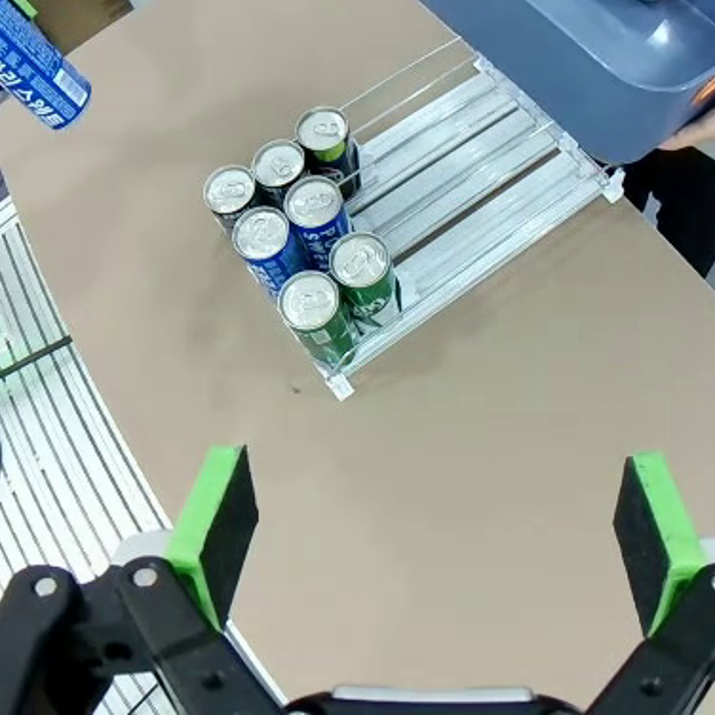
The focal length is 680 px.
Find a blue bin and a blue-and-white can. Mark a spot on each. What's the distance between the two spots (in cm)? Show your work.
Blue bin: at (563, 50), depth ≈ 43.2 cm
Blue-and-white can: at (314, 206), depth ≈ 59.5 cm
Gap in the image plane ≈ 20.9 cm
Depth gap = 59.5 - 43.2 = 16.3 cm
Straight-line distance = sqrt(gap in the image plane^2 + depth gap^2) = sqrt(20.9^2 + 16.3^2) = 26.5 cm
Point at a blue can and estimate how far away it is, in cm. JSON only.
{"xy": [27, 63], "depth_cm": 45.1}
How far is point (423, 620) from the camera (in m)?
0.583
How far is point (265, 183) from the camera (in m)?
0.626
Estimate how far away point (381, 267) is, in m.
0.569
